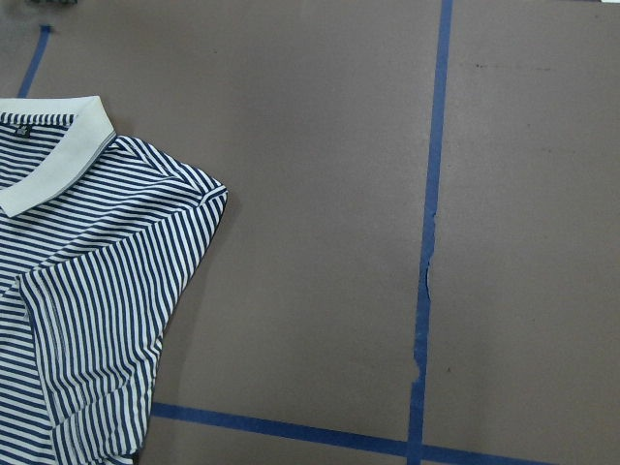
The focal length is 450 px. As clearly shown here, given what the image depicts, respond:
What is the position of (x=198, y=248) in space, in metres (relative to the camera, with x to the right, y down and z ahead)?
(-0.094, 0.014, 0.370)

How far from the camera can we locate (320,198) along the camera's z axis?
14.89 inches

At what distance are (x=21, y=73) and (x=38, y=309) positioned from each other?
251 mm

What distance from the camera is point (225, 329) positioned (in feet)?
1.156

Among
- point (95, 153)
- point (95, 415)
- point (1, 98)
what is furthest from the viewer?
point (1, 98)

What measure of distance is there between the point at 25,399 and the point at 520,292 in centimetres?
38.7

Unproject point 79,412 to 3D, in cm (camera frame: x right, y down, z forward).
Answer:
(-17.1, 13.4, 33.1)

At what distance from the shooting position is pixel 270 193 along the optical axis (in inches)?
15.14

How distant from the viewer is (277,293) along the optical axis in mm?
357

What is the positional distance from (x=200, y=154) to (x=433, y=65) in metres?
0.226

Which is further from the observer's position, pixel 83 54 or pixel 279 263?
pixel 83 54

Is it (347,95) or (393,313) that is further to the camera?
(347,95)

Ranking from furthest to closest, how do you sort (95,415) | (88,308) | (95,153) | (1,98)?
(1,98), (95,153), (88,308), (95,415)

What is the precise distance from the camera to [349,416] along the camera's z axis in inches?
12.72

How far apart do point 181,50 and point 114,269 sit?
22.2 cm

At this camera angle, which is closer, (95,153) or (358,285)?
(358,285)

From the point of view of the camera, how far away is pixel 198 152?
0.405 metres

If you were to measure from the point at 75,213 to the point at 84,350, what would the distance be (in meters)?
0.120

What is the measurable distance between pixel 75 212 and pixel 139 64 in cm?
16.0

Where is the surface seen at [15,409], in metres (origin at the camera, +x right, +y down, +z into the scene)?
(-0.227, 0.137, 0.341)

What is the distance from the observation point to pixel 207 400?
1.104 ft

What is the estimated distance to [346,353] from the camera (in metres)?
0.337

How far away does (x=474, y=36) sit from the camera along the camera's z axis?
1.352 feet
